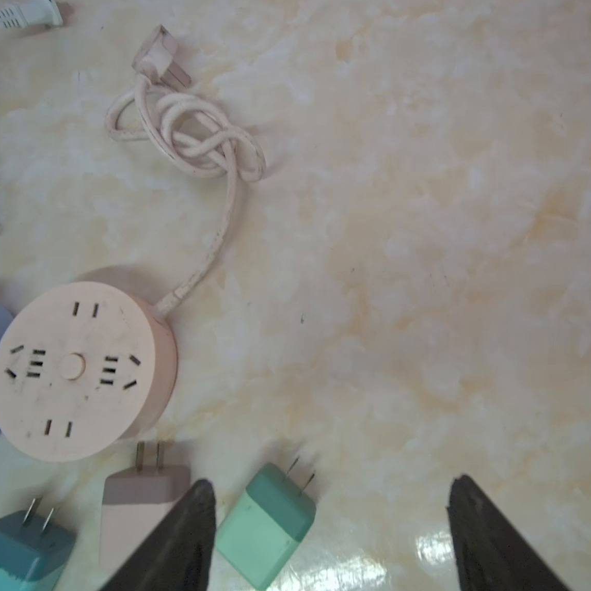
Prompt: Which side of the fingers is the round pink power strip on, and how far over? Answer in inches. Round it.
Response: 6 inches left

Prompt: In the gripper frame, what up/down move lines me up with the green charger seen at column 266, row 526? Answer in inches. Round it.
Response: 4 inches down

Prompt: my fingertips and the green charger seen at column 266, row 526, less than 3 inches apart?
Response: no

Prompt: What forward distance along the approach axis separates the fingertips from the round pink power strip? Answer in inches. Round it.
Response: 4 inches

